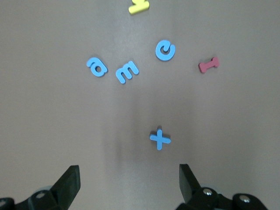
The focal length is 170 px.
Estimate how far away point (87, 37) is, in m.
0.280
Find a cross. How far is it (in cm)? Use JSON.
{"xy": [160, 139], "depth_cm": 30.0}
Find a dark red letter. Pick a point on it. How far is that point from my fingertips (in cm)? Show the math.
Where the fingertips would meet: pixel (129, 167), depth ≈ 16.4 cm
Dark red letter: pixel (209, 64), depth ≈ 27.9 cm
Ahead = object depth − fingertip depth = 27.9 − 16.4 = 11.5 cm
Right of the fingertips ≈ 12.4 cm
Down from the fingertips ≈ -12.7 cm
Distance = √(ahead² + right² + down²) = √(11.5² + 12.4² + (-12.7)²) = 21.1 cm
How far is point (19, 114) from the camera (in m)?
0.303
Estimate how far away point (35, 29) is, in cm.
27.9
